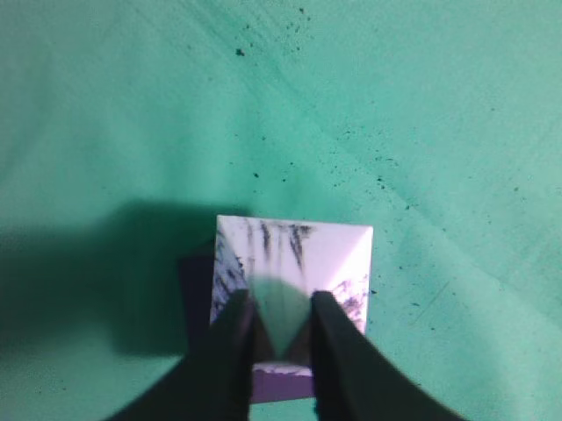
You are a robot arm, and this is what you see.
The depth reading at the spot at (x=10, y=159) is 23.3 cm.
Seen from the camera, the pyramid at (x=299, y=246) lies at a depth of 12.3 cm.
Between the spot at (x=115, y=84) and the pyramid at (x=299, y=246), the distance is 16.0 cm.
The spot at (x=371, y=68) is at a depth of 22.5 cm.
